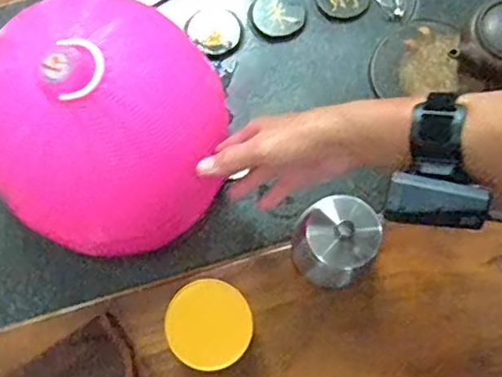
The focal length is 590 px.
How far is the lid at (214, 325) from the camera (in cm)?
56.1
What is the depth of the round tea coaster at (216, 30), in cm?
73.8
